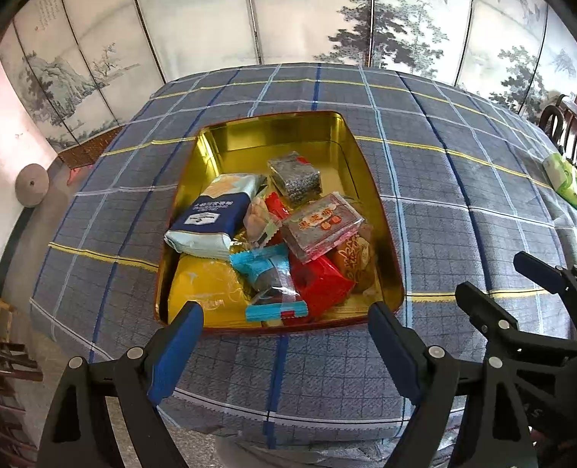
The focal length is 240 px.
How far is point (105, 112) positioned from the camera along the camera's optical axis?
0.991 meters

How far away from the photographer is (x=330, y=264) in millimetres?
168

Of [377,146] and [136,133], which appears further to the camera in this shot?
[136,133]

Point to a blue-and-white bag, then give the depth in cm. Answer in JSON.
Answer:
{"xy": [210, 220], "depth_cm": 17.7}

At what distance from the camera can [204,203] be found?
20.3 centimetres

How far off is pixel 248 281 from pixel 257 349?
0.193 ft

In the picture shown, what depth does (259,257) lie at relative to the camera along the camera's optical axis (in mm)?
161

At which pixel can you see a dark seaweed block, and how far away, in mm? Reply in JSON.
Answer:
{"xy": [295, 178], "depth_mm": 208}

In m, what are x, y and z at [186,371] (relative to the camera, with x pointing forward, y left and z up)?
(0.156, 0.084, -0.113)

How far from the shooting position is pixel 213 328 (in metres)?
0.139

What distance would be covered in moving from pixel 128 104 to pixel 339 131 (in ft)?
4.533

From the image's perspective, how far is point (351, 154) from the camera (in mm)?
237

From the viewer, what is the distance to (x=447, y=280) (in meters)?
0.183

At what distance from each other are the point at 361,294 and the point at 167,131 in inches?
15.92

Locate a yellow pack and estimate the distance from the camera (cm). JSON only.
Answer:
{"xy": [206, 286], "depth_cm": 15.9}

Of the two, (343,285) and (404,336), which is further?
(343,285)

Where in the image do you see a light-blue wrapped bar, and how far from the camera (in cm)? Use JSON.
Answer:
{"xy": [270, 282], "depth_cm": 15.0}

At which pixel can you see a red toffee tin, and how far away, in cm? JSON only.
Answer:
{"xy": [278, 128], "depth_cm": 27.1}

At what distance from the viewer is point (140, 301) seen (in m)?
0.193

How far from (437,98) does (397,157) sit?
0.993ft

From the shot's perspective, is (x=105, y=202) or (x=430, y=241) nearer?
(x=430, y=241)

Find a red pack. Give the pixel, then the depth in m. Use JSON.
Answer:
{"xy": [316, 282], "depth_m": 0.160}

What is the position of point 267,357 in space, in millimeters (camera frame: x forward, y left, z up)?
(165, 16, -96)
